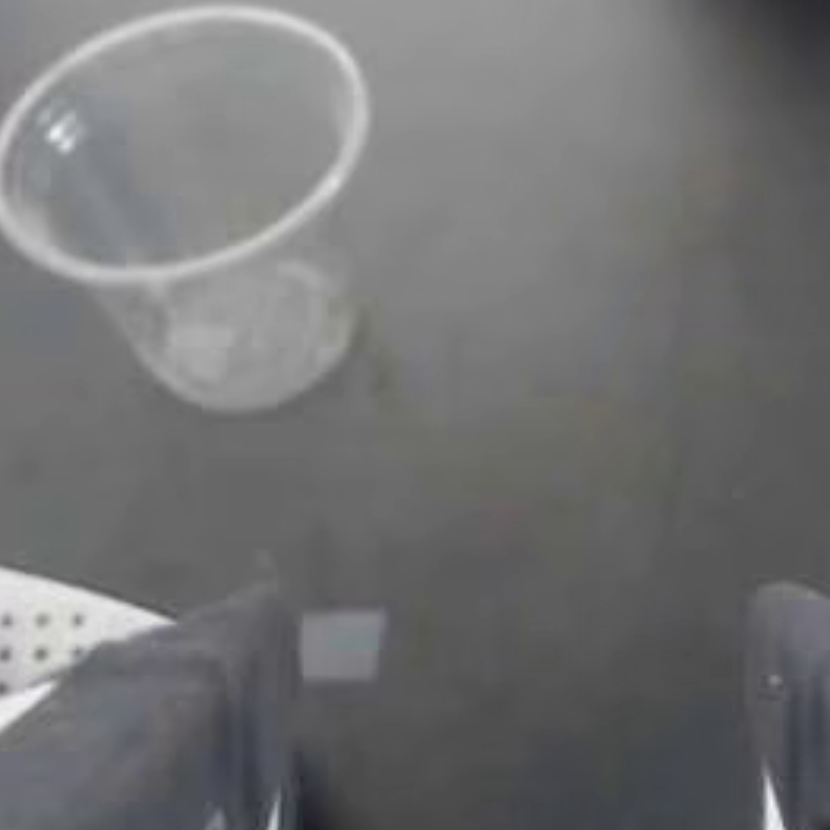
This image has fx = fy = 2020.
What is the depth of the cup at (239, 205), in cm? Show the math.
Actual size ≈ 9.4 cm
Edges: (77, 50), (356, 316)
Size in pixels = √((356 - 77)² + (316 - 50)²) = 385 px
Distance from the camera = focal length · actual size / size in pixels = 2020 · 9.4 / 385 = 49.3 cm
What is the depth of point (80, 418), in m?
0.531
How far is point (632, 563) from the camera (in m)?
0.480
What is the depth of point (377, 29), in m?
0.598
